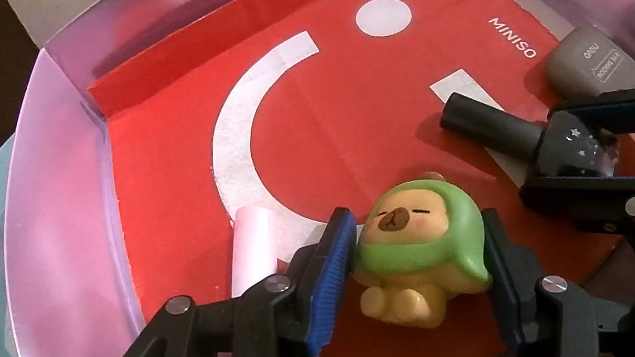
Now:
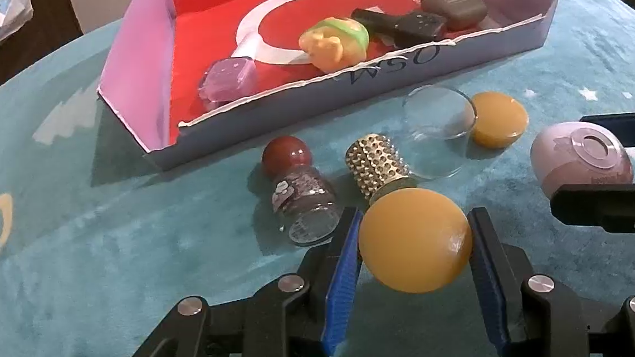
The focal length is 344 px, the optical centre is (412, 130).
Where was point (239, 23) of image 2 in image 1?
[210, 138]
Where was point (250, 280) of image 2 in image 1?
out of view
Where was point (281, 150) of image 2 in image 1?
out of view
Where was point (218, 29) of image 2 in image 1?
[177, 157]
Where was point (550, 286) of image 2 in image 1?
on the gripper
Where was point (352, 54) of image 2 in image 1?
hidden
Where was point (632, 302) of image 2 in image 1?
on the gripper
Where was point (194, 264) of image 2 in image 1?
out of view
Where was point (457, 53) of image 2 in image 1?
out of view
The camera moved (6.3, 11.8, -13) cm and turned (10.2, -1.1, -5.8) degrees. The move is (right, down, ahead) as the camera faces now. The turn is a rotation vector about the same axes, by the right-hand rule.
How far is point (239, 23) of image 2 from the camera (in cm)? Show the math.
In image 1: (210, 138)
Lens distortion: too large to triangulate
Depth ≈ 27.6 cm
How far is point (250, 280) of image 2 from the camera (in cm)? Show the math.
In image 1: out of view, so can't triangulate
Depth ≈ 13.4 cm
